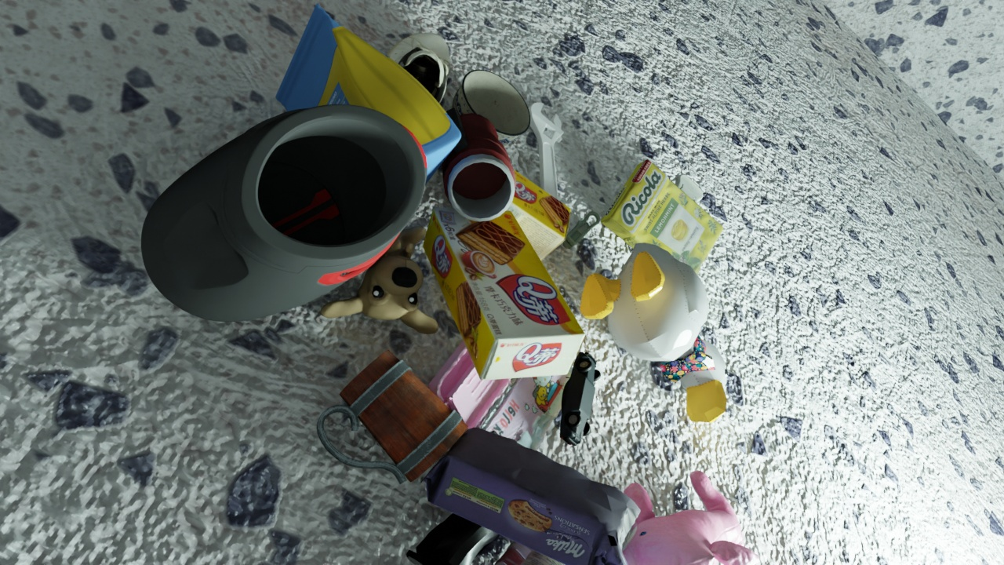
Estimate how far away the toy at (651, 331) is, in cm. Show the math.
Edge pixels: (589, 274), (726, 407)
Physical span ≈ 26.3 cm
Span in the image = √((726 - 589)² + (407 - 274)²) = 191 px
Focal length ≈ 720 px
Depth = focal length · physical span / span in the image = 720 · 26.3 / 191 = 99.1 cm
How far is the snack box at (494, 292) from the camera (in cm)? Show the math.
Edge pixels: (444, 207), (523, 377)
Physical span ≈ 21.4 cm
Span in the image = √((523 - 444)² + (377 - 207)²) = 187 px
Depth = focal length · physical span / span in the image = 720 · 21.4 / 187 = 82.4 cm
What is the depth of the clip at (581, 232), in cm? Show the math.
Edge pixels: (597, 213), (564, 247)
Physical span ≈ 7.0 cm
Span in the image = √((597 - 564)² + (247 - 213)²) = 47 px
Depth = focal length · physical span / span in the image = 720 · 7.0 / 47 = 107.2 cm
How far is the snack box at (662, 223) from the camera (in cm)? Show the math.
Edge pixels: (622, 188), (707, 256)
Physical span ≈ 17.2 cm
Span in the image = √((707 - 622)² + (256 - 188)²) = 109 px
Depth = focal length · physical span / span in the image = 720 · 17.2 / 109 = 113.6 cm
